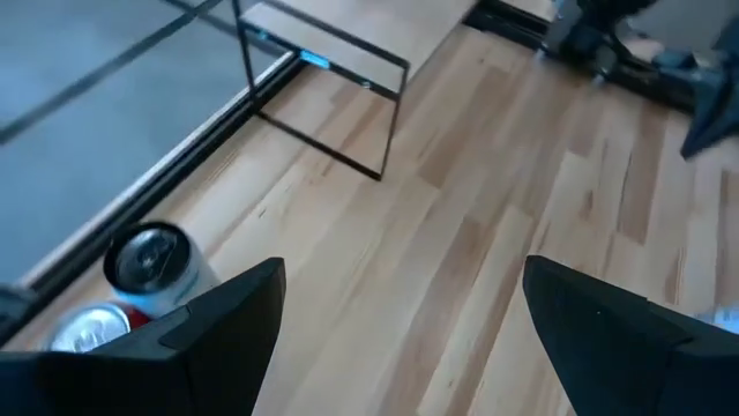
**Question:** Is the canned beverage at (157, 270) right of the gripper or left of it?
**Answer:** left

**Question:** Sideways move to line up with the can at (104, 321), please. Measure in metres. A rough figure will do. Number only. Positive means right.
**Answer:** -0.19

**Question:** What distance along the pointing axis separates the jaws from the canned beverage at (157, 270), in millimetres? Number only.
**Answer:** 117

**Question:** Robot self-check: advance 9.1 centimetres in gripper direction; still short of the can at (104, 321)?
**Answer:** Yes.

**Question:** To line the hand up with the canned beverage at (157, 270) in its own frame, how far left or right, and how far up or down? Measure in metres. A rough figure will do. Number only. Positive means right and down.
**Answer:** (-0.15, 0.06)

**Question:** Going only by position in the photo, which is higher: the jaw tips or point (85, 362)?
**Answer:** The jaw tips.

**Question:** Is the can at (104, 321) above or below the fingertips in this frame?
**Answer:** Below.

